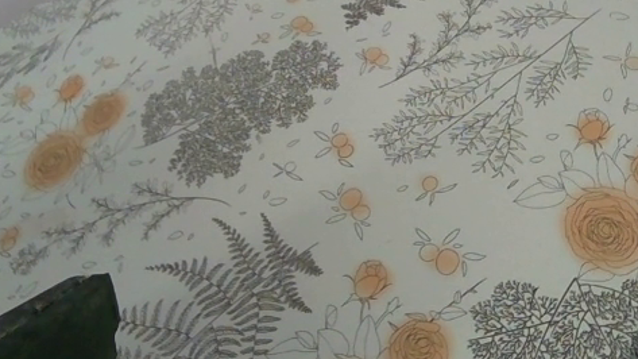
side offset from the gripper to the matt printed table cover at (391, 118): right: 0.004 m
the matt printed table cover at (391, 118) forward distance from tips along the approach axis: 0.225 m
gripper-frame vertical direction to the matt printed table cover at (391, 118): down
